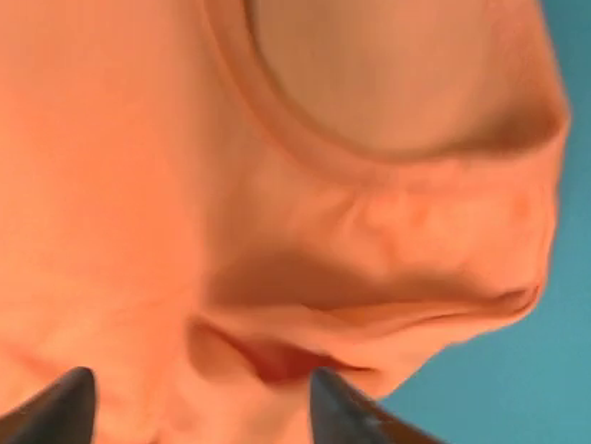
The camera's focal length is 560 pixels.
Which lateral direction should the end effector move to get clear of the collar @ (389, 125)?
Left
Which way along the left-right axis of the frame is the hand from the orange cloth @ (43, 183)?
Right
If the gripper travels 6 centimetres the way it's pointing, do its fingertips stop short of the point level with the collar @ (389, 125)? Return a boolean.
True
